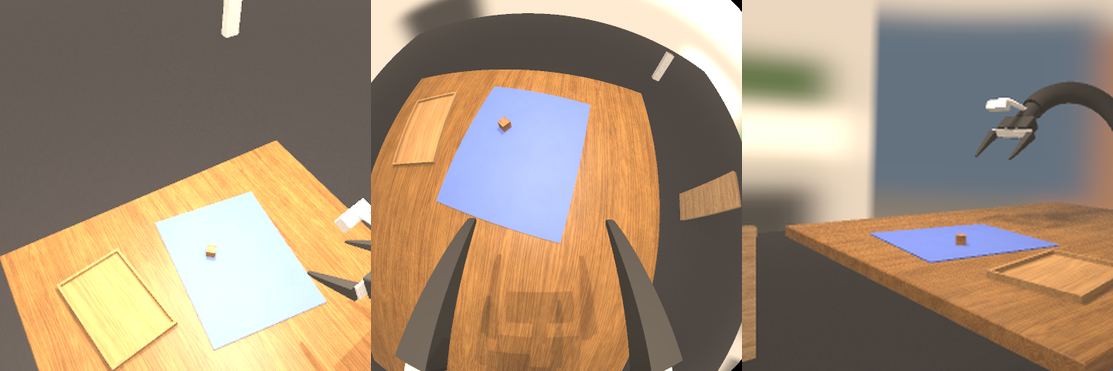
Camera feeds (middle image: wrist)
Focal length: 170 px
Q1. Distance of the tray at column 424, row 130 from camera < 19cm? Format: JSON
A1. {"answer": false}

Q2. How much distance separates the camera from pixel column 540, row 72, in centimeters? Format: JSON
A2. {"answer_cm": 43.5}

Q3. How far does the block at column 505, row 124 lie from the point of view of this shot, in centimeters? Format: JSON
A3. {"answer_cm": 33.8}

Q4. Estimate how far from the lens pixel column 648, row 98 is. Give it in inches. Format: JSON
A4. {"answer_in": 68.7}

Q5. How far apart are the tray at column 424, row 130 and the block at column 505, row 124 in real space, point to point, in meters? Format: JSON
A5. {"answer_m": 0.249}

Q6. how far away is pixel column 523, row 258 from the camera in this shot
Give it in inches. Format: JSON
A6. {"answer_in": 11.3}

